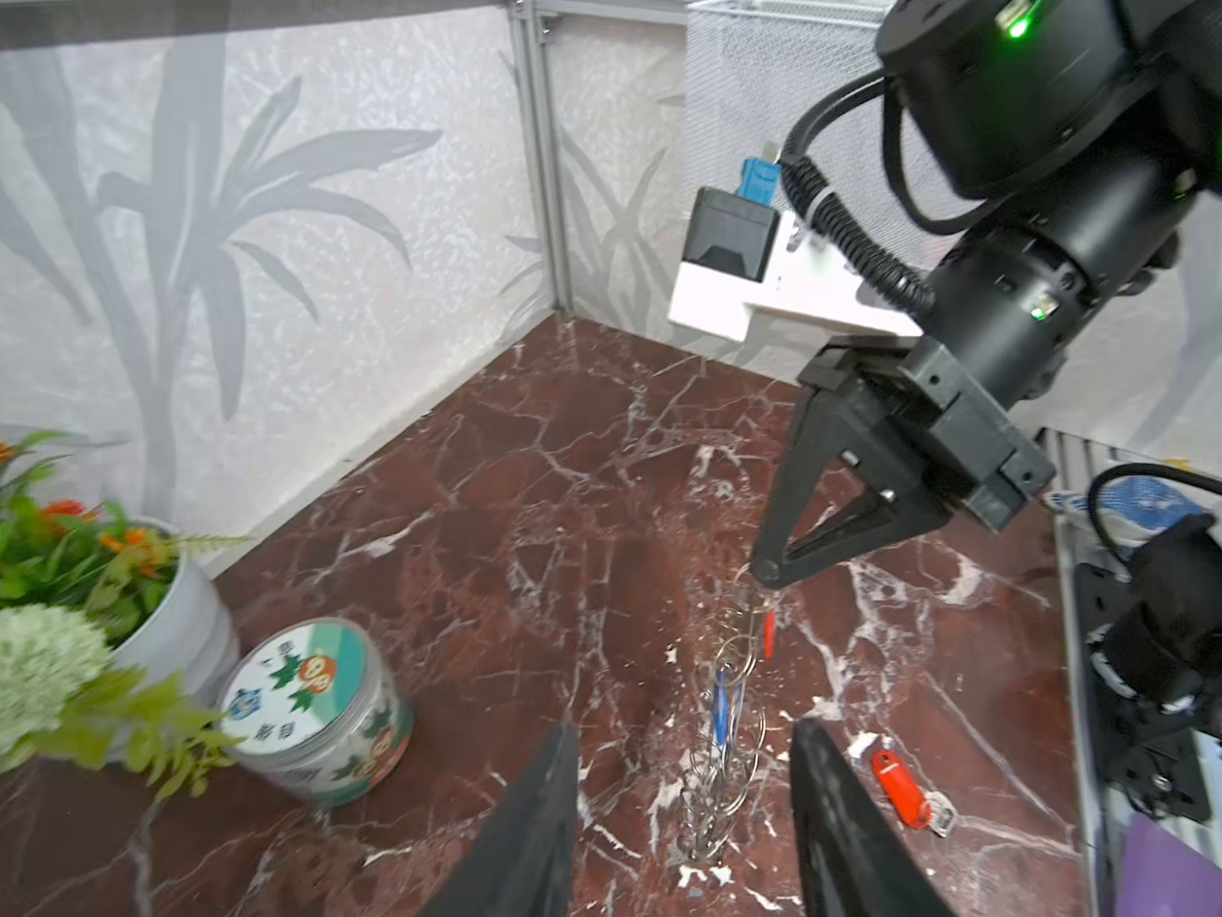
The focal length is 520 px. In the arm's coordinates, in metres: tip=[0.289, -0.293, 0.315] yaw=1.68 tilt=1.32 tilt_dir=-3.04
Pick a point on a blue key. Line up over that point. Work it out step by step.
Blue key: at (721, 708)
Where the gripper would land: below the image
Offset right in the image ≈ 0.040 m
Offset up in the image ≈ 0.141 m
Image right, in the arm's axes = (cos(yaw), sin(yaw)) = (cos(1.68), sin(1.68)) = (-0.109, 0.994)
Image up, in the arm's axes = (-sin(yaw), cos(yaw)) = (-0.994, -0.109)
Move = offset right × image right + offset up × image up = 0.040 × (-0.109, 0.994) + 0.141 × (-0.994, -0.109) = (-0.145, 0.024) m
Goal = tip + move = (0.289, -0.293) + (-0.145, 0.024) = (0.144, -0.269) m
Distance to move = √((-0.145)² + 0.024²) = 0.147 m
Lined up before the move (within 0.02 m)? 0.147 ≥ 0.02, so no
